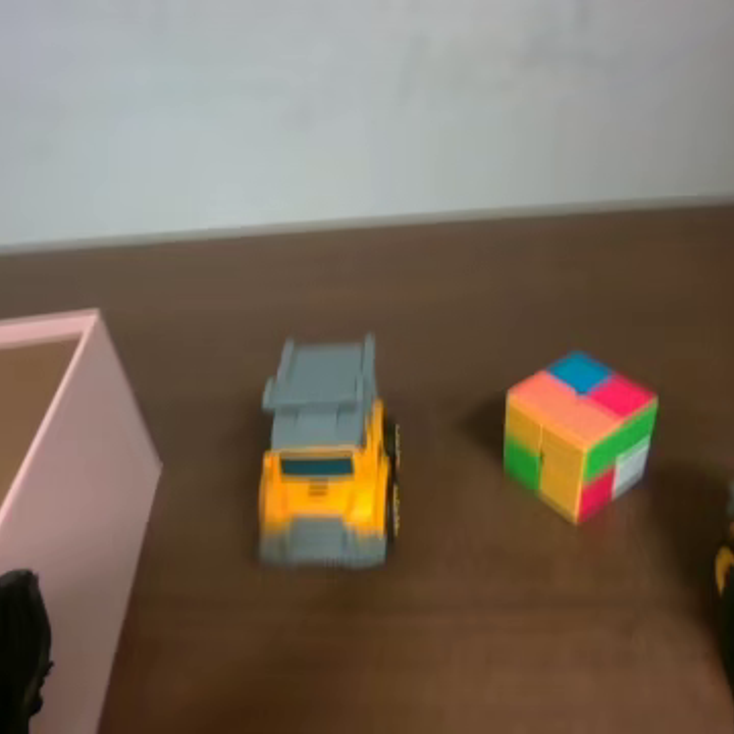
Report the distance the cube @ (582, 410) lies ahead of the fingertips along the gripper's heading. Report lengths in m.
~0.195 m
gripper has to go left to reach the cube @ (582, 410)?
No
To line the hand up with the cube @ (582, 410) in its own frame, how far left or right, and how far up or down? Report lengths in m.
0.098 m to the right, 0.073 m down
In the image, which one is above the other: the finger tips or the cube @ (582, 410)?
The cube @ (582, 410)
